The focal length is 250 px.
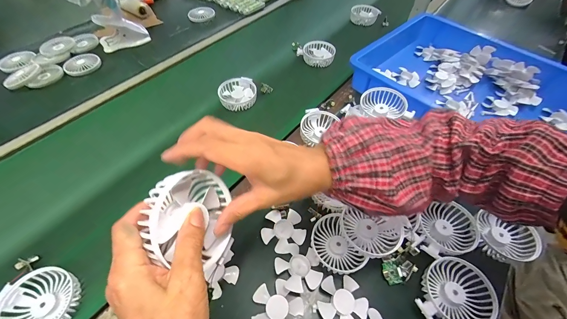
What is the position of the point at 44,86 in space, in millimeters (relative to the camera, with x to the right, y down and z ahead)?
(-580, -177, 612)

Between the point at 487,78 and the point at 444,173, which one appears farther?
the point at 487,78

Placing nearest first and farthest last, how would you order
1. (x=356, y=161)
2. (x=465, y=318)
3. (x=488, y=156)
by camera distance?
(x=356, y=161) < (x=488, y=156) < (x=465, y=318)

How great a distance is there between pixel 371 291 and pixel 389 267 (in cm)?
4.5

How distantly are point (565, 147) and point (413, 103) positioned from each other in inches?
11.53

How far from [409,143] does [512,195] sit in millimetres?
97

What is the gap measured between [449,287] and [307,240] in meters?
0.210

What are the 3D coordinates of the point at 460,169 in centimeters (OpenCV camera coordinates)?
(18.2, 1.1, 25.9)

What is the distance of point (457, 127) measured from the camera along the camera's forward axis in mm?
262

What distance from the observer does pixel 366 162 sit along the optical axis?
0.750 feet

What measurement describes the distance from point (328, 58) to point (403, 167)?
1.664 ft

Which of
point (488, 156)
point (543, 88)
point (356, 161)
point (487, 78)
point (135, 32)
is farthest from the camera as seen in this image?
point (135, 32)

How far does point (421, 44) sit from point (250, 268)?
28.82 inches

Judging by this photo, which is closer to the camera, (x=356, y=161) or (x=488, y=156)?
(x=356, y=161)

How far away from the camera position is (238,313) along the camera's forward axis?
0.354 m

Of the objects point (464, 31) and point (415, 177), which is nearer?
point (415, 177)

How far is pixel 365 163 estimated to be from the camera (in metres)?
0.229

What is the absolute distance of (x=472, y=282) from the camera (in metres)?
0.364

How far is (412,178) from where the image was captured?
25.7cm

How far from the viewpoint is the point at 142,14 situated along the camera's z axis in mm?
802

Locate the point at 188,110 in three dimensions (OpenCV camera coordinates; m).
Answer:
(-0.270, -0.139, 0.715)

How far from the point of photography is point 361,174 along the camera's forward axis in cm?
22.7

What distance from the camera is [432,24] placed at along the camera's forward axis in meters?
0.663
